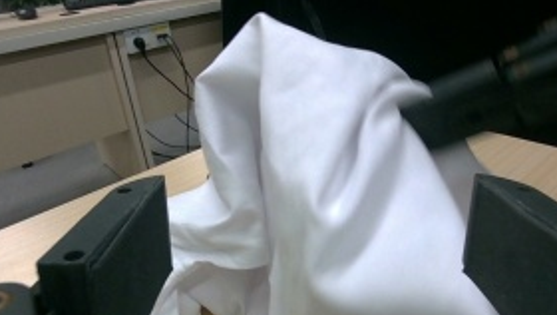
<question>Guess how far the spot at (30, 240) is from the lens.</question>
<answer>37.8 cm</answer>
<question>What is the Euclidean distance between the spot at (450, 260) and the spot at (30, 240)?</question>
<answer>36.4 cm</answer>
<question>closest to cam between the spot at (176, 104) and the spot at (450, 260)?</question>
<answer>the spot at (450, 260)</answer>
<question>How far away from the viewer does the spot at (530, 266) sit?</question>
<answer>7.6 cm</answer>
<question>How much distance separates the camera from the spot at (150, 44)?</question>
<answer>155.5 cm</answer>
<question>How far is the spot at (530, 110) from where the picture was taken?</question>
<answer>15.2 cm</answer>
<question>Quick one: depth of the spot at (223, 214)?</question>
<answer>21.1 cm</answer>
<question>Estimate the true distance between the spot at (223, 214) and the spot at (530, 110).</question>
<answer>13.7 cm</answer>
